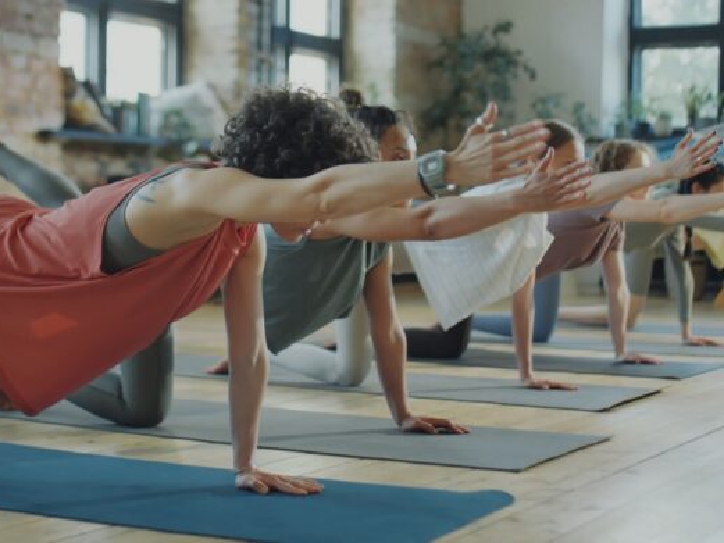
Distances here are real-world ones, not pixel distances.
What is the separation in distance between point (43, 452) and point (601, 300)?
19.9 feet

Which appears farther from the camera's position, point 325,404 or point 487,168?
point 325,404

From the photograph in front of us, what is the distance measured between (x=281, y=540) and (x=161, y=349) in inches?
50.6

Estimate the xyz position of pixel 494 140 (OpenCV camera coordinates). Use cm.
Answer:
(19, -19, 180)

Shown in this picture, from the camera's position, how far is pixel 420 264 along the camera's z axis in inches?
163

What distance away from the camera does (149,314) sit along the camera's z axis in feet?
7.48

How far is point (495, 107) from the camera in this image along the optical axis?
6.58ft

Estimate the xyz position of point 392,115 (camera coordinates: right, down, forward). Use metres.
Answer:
(0.08, -0.41, 3.28)

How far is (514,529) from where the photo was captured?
218 cm

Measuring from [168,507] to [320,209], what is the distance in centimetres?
72

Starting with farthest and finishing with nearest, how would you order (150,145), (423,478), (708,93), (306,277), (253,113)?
1. (708,93)
2. (150,145)
3. (306,277)
4. (423,478)
5. (253,113)

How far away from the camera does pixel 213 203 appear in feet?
6.70

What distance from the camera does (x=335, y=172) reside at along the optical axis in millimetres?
1935

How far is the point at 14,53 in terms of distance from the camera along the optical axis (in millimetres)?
6435

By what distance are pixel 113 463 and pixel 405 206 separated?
1009 mm

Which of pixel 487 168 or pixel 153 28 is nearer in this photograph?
pixel 487 168

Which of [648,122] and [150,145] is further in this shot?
[648,122]

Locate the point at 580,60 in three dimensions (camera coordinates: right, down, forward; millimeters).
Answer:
(1653, -1602, 9487)

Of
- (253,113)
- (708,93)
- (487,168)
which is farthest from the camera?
(708,93)

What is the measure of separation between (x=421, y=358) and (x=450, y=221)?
7.50 ft

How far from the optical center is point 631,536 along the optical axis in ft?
7.08

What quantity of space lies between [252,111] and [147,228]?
0.28m

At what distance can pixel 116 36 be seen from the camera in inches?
297
